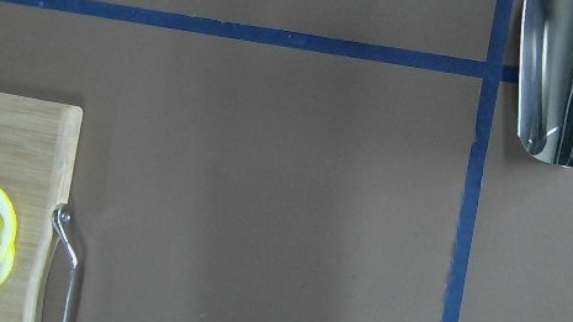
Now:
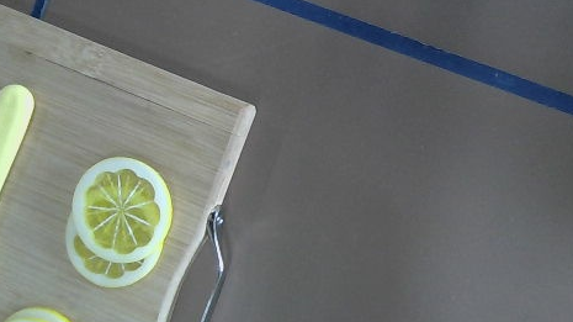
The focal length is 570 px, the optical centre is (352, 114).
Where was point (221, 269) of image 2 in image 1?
[74, 262]
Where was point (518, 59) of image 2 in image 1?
[306, 19]
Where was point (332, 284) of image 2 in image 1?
[181, 254]
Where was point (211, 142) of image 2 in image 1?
[41, 146]
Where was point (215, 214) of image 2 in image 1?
[58, 211]
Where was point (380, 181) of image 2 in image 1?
[207, 152]
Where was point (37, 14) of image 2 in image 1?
out of view
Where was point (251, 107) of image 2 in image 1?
[74, 108]
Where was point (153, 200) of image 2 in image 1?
out of view
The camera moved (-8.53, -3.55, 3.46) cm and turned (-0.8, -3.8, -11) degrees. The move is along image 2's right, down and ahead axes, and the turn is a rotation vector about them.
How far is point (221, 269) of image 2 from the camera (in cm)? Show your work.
In image 1: (74, 262)
Lens distortion: small
Corrected for the turn = (74, 262) rotated by (0.8, 3.8, 11) degrees = (99, 199)
Disparity in x = 99 - 221 = -122 px
Pixels from centre = 99 - 352 = -253 px
Depth = (focal length · move right - pixels from centre · move ahead) / disparity = (570 · (-8.53) - (-253) · 3.46) / (-122) = (-4862.1 - (-875.38)) / (-122) = -3986.72 / (-122) = 32.7 cm
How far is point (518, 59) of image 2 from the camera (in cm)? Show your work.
In image 1: (306, 19)
Lens distortion: small
Corrected for the turn = (306, 19) rotated by (0.8, 3.8, 11) degrees = (363, 8)
Disparity in x = 363 - 518 = -155 px
Pixels from centre = 363 - 352 = 11 px
Depth = (focal length · move right - pixels from centre · move ahead) / disparity = (570 · (-8.53) - 11 · 3.46) / (-155) = (-4862.1 - 38.06) / (-155) = -4900.16 / (-155) = 31.6 cm
